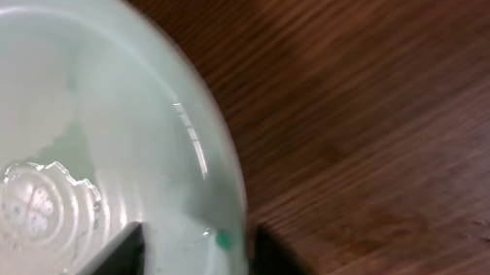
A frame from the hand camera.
Q: How far left or right of the fingertips is the pale aqua plate at x=37, y=132 (mm)? Digits only. Positive means right.
A: -66
Q: What forward advance puts the fingertips level with the pale aqua plate at x=37, y=132 (mm)? Digits only.
A: 42
